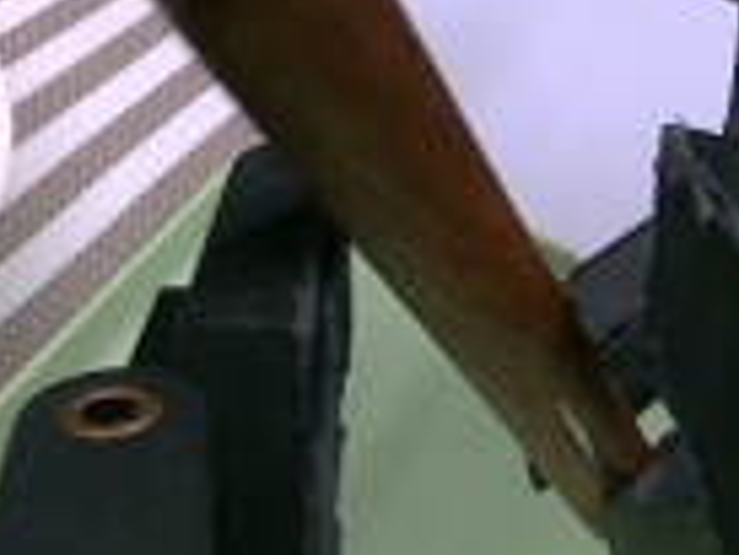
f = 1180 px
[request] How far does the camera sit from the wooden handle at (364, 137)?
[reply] 2.6 inches
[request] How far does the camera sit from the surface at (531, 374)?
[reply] 4.3 inches
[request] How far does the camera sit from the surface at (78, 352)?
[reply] 10.0 inches
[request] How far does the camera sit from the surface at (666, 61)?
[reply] 16.2 inches
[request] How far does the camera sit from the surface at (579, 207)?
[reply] 13.5 inches
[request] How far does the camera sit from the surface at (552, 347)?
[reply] 4.3 inches
